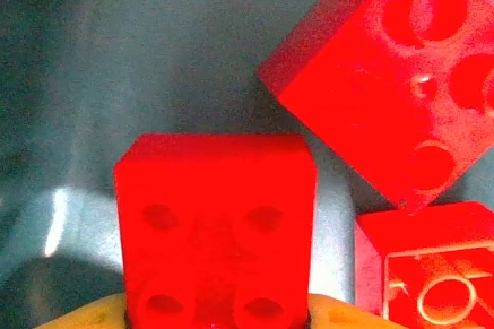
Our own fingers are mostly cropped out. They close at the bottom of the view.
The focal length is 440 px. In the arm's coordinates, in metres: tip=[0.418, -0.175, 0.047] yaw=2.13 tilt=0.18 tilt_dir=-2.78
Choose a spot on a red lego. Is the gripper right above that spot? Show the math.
Red lego: pixel (404, 69)
Spot straight below the gripper: (216, 319)
Offset right in the picture ≈ 0.029 m
Offset up in the picture ≈ 0.052 m
Picture right, in the arm's axes = (cos(yaw), sin(yaw)) = (cos(2.13), sin(2.13)) = (-0.531, 0.848)
Picture up, in the arm's axes = (-sin(yaw), cos(yaw)) = (-0.848, -0.531)
Move = offset right * picture right + offset up * picture up = 0.029 * (-0.531, 0.848) + 0.052 * (-0.848, -0.531) = (-0.059, -0.003) m
Target = tip + move = (0.418, -0.175) + (-0.059, -0.003) = (0.359, -0.178) m
Distance to move = sqrt((-0.059)^2 + (-0.003)^2) = 0.059 m
Lined up (within 0.02 m)? 0.059 >= 0.02, so no
